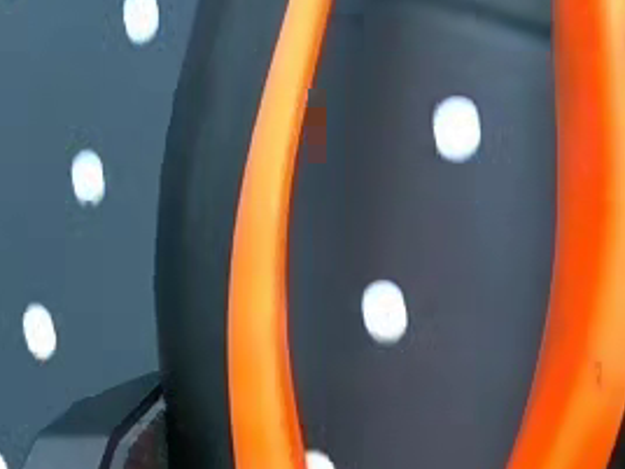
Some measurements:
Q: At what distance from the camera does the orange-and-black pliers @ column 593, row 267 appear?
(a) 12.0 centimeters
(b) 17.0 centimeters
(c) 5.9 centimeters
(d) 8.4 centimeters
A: (d)
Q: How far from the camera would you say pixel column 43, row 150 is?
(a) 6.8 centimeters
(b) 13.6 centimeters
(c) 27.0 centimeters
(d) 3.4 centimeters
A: (b)
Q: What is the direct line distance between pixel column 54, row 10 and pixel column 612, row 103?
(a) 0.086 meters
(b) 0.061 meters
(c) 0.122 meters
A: (a)
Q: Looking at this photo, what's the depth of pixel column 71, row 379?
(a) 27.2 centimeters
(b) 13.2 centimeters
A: (b)
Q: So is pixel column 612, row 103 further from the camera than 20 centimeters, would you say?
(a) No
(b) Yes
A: (a)
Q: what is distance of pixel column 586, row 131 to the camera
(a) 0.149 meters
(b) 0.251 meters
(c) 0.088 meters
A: (c)
